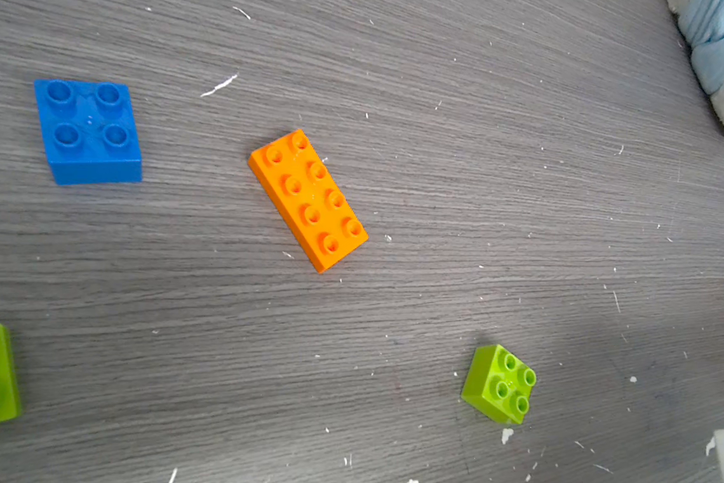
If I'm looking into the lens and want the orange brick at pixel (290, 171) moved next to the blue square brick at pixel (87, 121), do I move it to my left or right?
right
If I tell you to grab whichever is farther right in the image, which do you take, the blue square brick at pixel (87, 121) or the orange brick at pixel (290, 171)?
the orange brick
